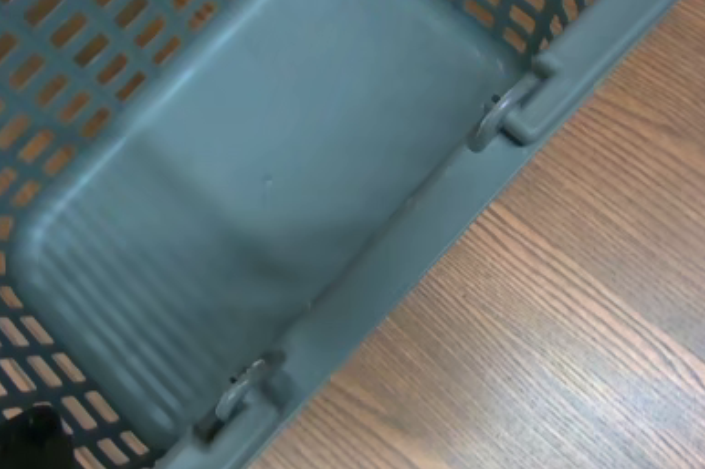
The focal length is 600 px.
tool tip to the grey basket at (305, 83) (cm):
38.0
